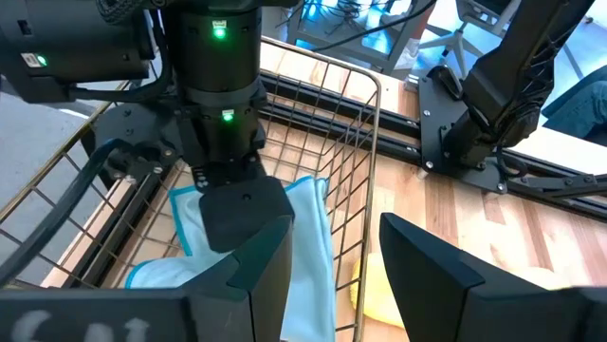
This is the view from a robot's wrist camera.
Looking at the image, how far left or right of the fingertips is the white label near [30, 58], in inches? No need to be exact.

5 to the left

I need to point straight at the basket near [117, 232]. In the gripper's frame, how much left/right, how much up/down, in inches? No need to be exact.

7 to the left / 4 down

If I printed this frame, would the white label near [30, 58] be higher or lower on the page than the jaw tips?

higher

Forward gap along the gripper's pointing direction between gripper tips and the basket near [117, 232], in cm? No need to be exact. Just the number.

15

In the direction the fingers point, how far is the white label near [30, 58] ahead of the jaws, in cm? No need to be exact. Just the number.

5

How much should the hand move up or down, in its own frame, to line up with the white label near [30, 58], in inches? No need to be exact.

2 up

